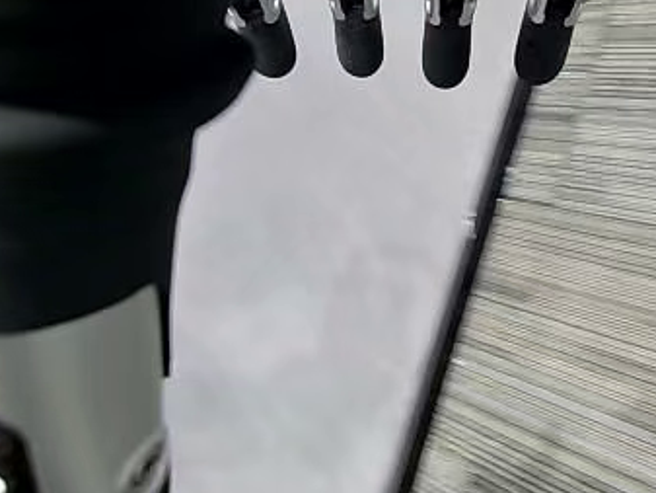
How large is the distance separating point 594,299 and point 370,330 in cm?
25.0

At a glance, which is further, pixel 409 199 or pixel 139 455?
pixel 409 199

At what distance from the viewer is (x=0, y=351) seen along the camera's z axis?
7.5 cm

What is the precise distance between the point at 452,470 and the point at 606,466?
0.586 feet

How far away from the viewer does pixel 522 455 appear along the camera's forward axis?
0.661 metres

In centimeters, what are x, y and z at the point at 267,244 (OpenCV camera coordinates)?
(-4.9, -0.2, 51.9)

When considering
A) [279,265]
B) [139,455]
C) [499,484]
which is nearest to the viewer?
[139,455]

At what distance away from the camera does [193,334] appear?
0.492m

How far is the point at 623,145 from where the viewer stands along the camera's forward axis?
0.672 metres

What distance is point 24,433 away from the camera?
0.266 feet

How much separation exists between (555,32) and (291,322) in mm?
447

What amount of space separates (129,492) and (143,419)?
11 mm

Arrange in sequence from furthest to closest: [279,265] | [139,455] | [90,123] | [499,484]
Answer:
[499,484], [279,265], [139,455], [90,123]

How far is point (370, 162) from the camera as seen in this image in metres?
0.580

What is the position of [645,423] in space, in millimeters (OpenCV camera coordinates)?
(312, 175, 586)

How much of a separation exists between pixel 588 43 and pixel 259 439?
59.7 cm

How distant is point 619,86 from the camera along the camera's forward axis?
0.691m

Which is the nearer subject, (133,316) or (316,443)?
(133,316)

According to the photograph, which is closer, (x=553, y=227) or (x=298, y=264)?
(x=298, y=264)

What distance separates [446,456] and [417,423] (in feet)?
0.182

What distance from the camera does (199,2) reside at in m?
0.064

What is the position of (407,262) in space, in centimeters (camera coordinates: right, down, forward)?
(8.5, 1.6, 64.7)

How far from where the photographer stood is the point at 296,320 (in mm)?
560
